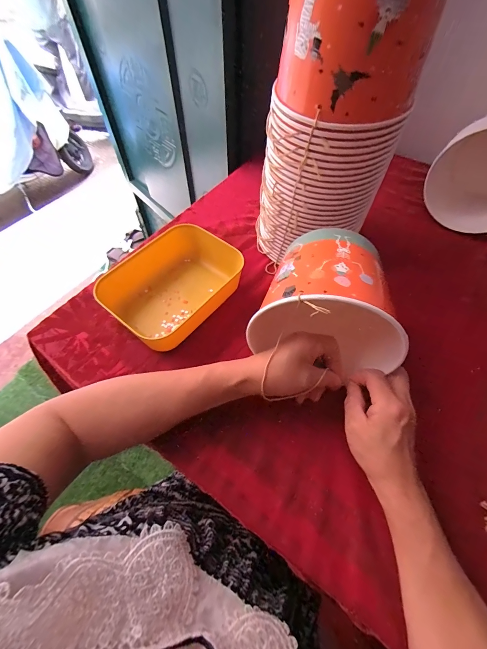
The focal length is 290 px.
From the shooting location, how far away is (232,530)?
381 mm

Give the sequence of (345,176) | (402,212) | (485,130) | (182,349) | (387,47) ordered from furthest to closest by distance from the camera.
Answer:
1. (402,212)
2. (485,130)
3. (182,349)
4. (345,176)
5. (387,47)

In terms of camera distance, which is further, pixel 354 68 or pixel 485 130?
pixel 485 130

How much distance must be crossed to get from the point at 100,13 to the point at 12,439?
1.033m

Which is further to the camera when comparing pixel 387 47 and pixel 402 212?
pixel 402 212

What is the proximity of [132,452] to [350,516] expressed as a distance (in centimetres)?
97.2

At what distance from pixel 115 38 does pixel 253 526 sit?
43.25 inches

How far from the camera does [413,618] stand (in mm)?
240

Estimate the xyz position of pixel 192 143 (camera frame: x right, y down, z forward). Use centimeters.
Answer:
(-13.9, -49.0, 77.3)

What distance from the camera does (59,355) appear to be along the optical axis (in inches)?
15.77

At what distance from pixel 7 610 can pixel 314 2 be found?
0.473 m

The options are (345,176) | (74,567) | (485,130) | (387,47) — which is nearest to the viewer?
(74,567)

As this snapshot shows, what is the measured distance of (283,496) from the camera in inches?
12.30

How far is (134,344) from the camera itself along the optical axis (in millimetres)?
395

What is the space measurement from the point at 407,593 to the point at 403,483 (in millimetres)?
87

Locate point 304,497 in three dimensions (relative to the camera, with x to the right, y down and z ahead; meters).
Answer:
(0.066, 0.187, 0.309)

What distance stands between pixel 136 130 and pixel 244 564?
1.214m

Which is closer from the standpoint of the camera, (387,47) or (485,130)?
(387,47)

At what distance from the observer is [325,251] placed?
12.50 inches

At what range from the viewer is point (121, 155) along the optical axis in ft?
3.836

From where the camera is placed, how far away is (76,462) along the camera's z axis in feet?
0.953

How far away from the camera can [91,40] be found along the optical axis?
860 millimetres

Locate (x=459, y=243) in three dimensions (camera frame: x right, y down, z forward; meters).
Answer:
(0.395, -0.148, 0.524)
